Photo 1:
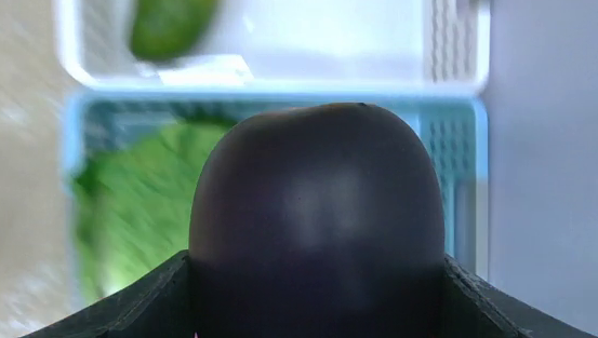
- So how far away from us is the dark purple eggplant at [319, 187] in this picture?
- 3.8 in.
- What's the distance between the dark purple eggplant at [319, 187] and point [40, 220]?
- 13.5 in.
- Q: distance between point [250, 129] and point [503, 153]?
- 11.4 in.
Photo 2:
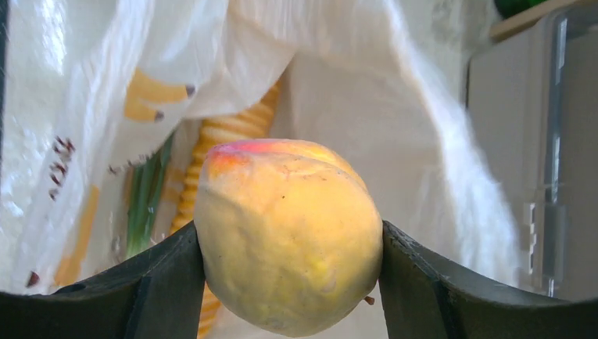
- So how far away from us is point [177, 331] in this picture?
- 4.1 in.
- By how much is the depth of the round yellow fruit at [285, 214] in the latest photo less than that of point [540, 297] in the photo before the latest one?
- 7.8 in.
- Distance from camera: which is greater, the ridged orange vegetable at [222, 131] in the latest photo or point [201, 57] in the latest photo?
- The ridged orange vegetable at [222, 131] in the latest photo.
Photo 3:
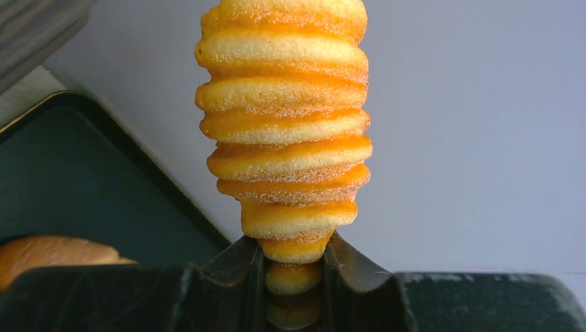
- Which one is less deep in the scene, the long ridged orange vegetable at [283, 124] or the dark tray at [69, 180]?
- The long ridged orange vegetable.
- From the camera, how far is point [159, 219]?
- 13.1 in.
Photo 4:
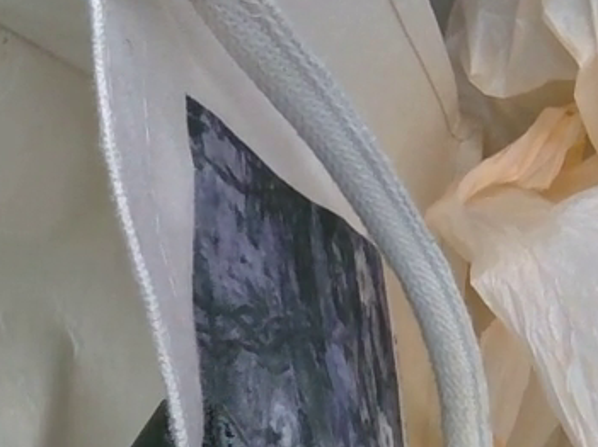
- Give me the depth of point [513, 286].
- 8.8 in.
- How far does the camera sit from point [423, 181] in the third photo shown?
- 9.9 in.
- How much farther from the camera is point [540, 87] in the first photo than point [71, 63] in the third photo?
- 2.2 in.
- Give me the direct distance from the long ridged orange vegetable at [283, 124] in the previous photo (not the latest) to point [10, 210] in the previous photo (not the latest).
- 10.0 in.
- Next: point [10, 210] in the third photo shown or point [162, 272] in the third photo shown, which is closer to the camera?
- Point [162, 272] in the third photo shown.
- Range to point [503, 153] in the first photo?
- 13.7 in.
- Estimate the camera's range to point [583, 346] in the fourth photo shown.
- 8.6 in.
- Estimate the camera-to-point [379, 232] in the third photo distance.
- 12.6 in.
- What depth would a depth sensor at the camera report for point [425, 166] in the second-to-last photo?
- 9.5 in.
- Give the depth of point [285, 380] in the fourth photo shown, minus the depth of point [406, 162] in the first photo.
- 2.0 in.
